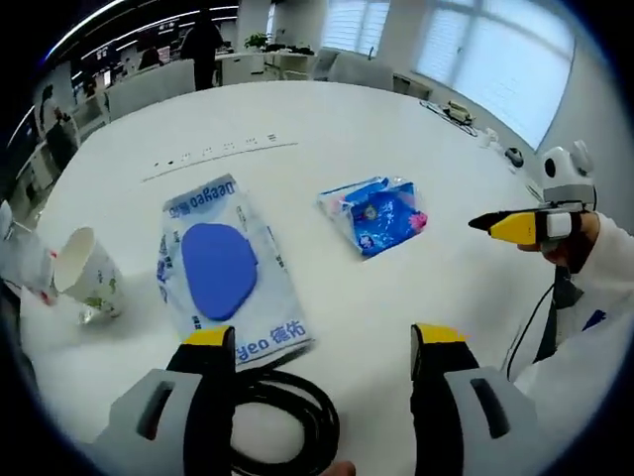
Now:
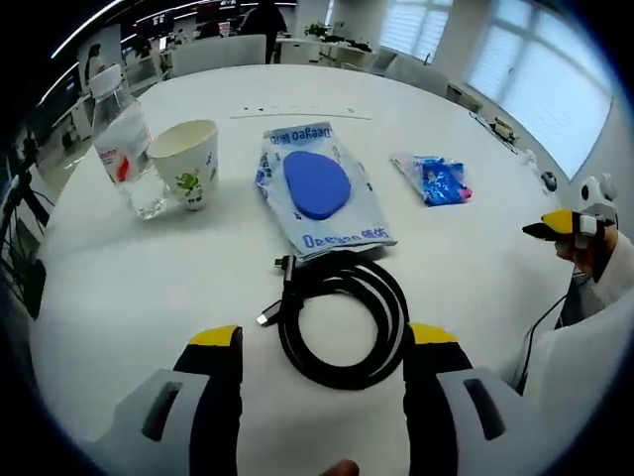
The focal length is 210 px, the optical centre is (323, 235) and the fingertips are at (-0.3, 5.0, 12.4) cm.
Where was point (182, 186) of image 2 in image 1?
[92, 305]
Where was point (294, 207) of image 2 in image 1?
[195, 309]
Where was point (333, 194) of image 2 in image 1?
[235, 284]
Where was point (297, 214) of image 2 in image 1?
[197, 320]
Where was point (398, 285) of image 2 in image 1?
[321, 390]
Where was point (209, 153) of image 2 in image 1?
[98, 271]
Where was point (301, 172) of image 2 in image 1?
[200, 256]
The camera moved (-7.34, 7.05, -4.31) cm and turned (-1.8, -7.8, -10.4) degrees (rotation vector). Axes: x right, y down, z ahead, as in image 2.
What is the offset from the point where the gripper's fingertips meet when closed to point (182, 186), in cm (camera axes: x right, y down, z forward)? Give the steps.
In image 1: (92, 305)
Lens distortion: too large to triangulate
Depth by eye ~ 16.4 cm
Right of the camera ~ -13.5 cm
Down from the camera ~ -4.6 cm
From the fingertips = (right, down, depth) - fingertips = (-13.5, -4.6, 16.4) - (-0.3, 5.0, 12.4) = (-13.2, -9.6, 4.0) cm
If I closed now, would that point be between the fingertips? no
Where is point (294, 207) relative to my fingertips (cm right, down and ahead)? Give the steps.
In image 1: (195, 309)
Lens distortion: too large to triangulate
Depth by eye ~ 21.6 cm
Right of the camera = (x - centre x) * depth / focal length = (294 - 323) * 21.6 / 210 = -3.0 cm
Down from the camera = (y - centre y) * depth / focal length = (207 - 235) * 21.6 / 210 = -2.9 cm
From the fingertips = (right, down, depth) - fingertips = (-3.0, -2.9, 21.6) - (-0.3, 5.0, 12.4) = (-2.7, -7.9, 9.2) cm
If I closed now, would that point be between the fingertips? no
